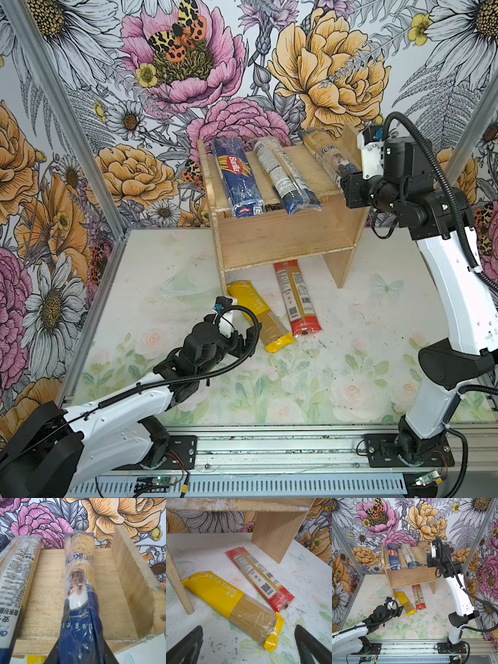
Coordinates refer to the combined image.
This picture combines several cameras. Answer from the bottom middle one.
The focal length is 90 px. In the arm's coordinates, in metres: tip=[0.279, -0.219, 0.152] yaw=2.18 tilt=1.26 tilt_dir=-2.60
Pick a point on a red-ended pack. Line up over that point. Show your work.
Red-ended pack: at (262, 578)
Going straight down, the gripper lands at: (234, 655)
Gap right in the image ≈ 0.068 m
Gap up in the image ≈ 0.188 m
Image right, in the arm's axes = (cos(yaw), sin(yaw)) = (cos(2.18), sin(2.18)) = (-0.572, 0.820)
Image up, in the arm's axes = (-sin(yaw), cos(yaw)) = (-0.820, -0.572)
Move = gap right × image right + gap up × image up = 0.068 × (-0.572, 0.820) + 0.188 × (-0.820, -0.572) = (-0.193, -0.052) m
New position = tip + move = (0.279, -0.219) + (-0.193, -0.052) = (0.086, -0.271) m
Length of the move = √((-0.193)² + (-0.052)²) = 0.200 m
Already lined up (within 0.02 m)? 0.200 ≥ 0.02, so no
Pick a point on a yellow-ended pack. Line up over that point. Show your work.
Yellow-ended pack: at (229, 601)
Going straight down, the gripper lands at: (234, 655)
Gap right in the image ≈ -0.025 m
Gap up in the image ≈ 0.093 m
Image right, in the arm's axes = (cos(yaw), sin(yaw)) = (cos(2.18), sin(2.18)) = (-0.572, 0.820)
Image up, in the arm's axes = (-sin(yaw), cos(yaw)) = (-0.820, -0.572)
Move = gap right × image right + gap up × image up = -0.025 × (-0.572, 0.820) + 0.093 × (-0.820, -0.572) = (-0.062, -0.074) m
New position = tip + move = (0.279, -0.219) + (-0.062, -0.074) = (0.217, -0.293) m
Length of the move = √((-0.062)² + (-0.074)²) = 0.097 m
Already lined up (within 0.02 m)? 0.097 ≥ 0.02, so no
